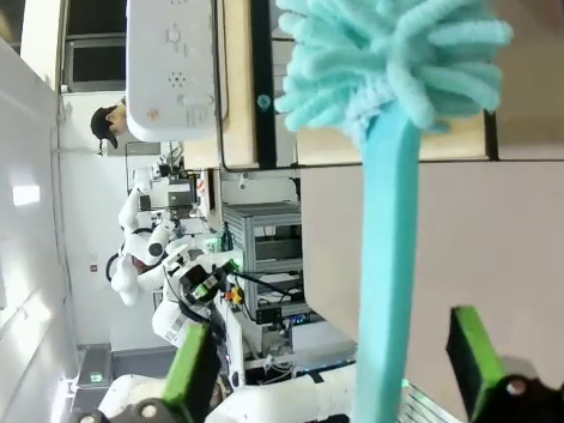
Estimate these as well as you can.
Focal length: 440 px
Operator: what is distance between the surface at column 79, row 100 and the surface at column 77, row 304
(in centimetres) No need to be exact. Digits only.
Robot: 262
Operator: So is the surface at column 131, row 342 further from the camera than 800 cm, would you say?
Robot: no
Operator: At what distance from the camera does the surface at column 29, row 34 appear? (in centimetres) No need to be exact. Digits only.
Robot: 407
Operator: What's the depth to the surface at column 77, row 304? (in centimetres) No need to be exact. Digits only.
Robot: 516
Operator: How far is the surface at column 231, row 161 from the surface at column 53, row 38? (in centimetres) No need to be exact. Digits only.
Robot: 509
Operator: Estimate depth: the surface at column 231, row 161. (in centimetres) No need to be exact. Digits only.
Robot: 24
